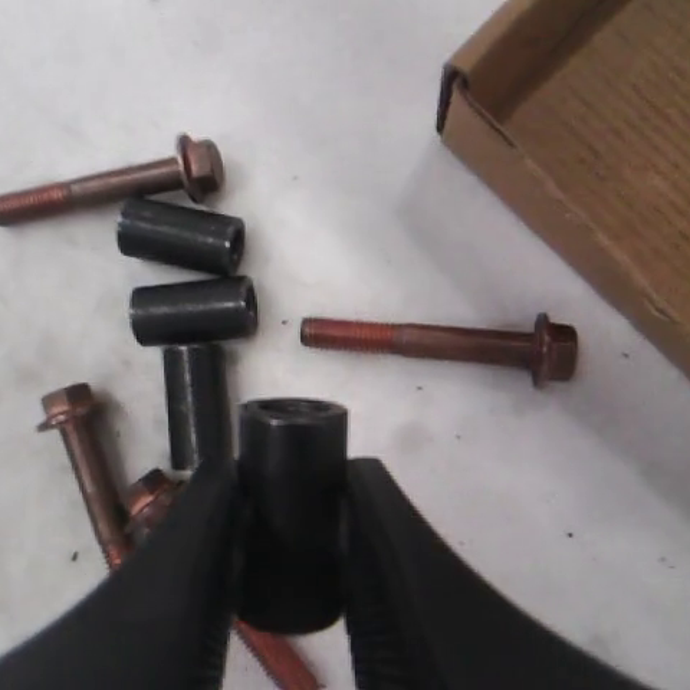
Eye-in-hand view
Prompt: Find the true width of the black metal sleeve at (x=167, y=233). I need it in m.
Response: 0.017 meters

Prompt: Need to know how long the black metal sleeve at (x=167, y=233) is before moving on. I need it in m.
Response: 0.037 meters

